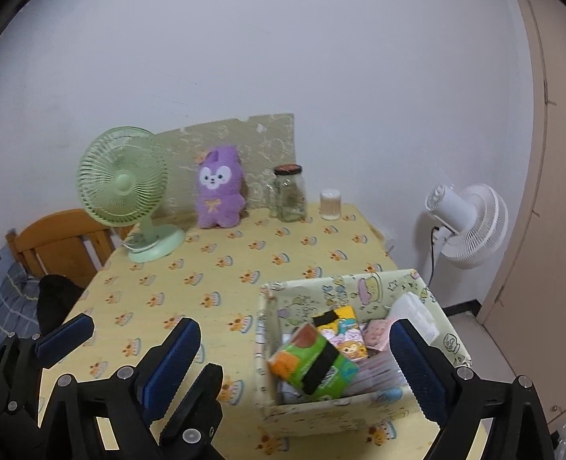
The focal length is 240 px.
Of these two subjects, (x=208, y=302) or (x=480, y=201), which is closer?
(x=208, y=302)

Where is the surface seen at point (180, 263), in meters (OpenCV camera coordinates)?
(-0.234, 0.073, 0.522)

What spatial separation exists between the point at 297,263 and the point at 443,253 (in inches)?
20.63

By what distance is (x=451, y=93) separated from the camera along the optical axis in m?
0.593

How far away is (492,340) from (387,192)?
1126 mm

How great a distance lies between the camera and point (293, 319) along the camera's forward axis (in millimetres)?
300

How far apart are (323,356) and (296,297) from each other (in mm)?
95

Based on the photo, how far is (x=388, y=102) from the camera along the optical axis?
627 millimetres

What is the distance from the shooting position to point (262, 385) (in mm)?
169

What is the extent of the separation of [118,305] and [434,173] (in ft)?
3.270

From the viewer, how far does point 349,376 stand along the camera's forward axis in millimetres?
194

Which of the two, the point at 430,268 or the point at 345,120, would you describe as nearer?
the point at 345,120

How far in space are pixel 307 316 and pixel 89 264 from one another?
3.274 feet

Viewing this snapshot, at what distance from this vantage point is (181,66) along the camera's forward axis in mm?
551

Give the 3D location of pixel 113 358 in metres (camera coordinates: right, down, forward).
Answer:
(-0.281, 0.200, 0.286)

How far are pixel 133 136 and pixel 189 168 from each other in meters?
0.294

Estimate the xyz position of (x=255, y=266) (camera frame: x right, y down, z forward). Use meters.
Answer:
(-0.055, 0.074, 0.490)

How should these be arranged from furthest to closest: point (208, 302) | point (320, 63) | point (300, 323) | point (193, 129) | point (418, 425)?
point (193, 129) > point (320, 63) > point (208, 302) > point (300, 323) > point (418, 425)

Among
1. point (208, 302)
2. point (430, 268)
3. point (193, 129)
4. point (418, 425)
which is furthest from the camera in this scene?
point (430, 268)

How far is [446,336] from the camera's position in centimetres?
19.2

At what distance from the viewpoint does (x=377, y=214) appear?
2.619 ft

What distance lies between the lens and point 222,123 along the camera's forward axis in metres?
0.645
